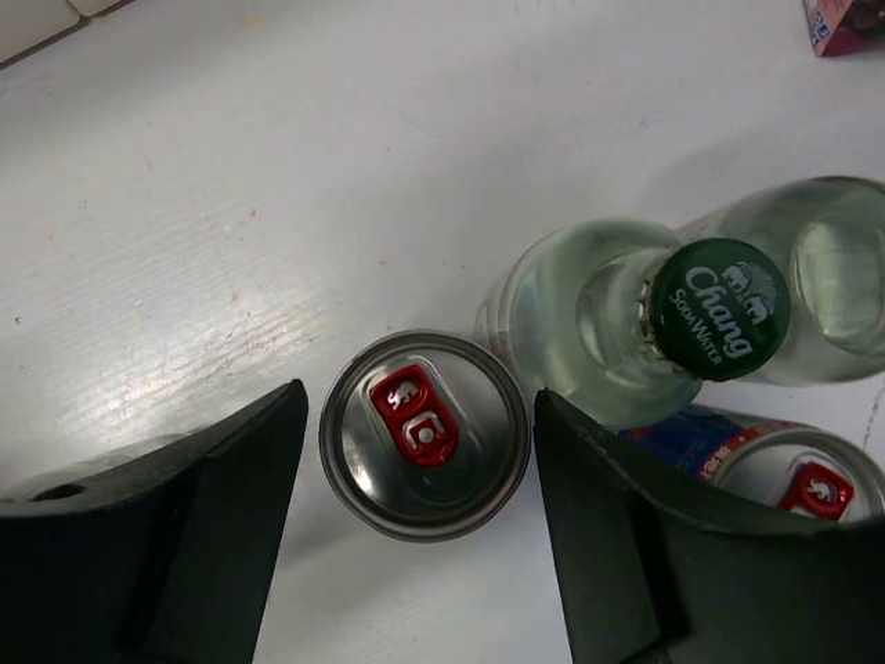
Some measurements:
<question>hmm, the bottle at [692, 311]... left of my hand or right?</question>
<answer>right</answer>
